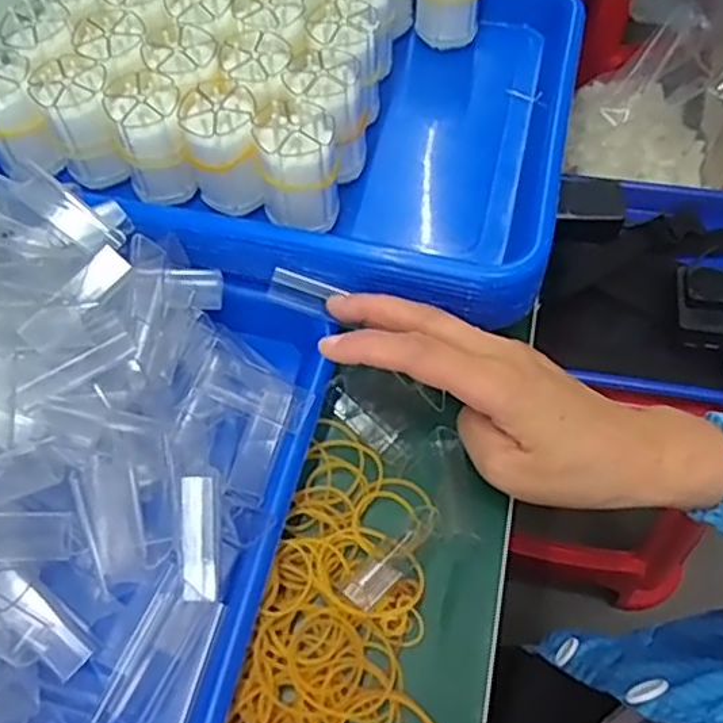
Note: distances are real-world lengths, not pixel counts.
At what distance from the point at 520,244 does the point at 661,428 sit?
0.370 ft

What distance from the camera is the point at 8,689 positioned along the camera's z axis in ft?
0.999

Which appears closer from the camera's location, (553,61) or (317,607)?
(317,607)

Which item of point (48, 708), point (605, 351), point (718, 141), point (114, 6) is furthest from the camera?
point (718, 141)

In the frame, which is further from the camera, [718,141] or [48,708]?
[718,141]

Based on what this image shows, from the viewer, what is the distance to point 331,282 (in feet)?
1.278

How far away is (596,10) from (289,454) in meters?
1.283

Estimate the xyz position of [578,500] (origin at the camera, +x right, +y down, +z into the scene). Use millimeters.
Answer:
(97, 62, 341)

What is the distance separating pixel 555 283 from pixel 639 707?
18.16 inches

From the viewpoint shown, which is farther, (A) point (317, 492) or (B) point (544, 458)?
(A) point (317, 492)

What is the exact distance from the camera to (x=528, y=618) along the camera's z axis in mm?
1077

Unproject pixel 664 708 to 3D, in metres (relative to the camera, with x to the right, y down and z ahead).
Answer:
(0.130, 0.149, 0.332)

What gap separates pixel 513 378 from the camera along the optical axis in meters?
0.333

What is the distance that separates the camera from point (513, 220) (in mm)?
405

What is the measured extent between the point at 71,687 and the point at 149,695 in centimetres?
3.2

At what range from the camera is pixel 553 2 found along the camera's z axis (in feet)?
1.570

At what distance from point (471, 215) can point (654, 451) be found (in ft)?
0.524

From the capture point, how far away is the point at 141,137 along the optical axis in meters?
0.374

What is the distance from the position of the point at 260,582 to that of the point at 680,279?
53.8cm

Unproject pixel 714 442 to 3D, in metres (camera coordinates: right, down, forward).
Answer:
(0.158, 0.036, 0.345)

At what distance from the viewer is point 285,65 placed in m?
0.390

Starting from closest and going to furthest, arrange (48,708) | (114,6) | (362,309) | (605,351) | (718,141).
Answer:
1. (48,708)
2. (362,309)
3. (114,6)
4. (605,351)
5. (718,141)

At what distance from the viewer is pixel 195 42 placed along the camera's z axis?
39.8cm
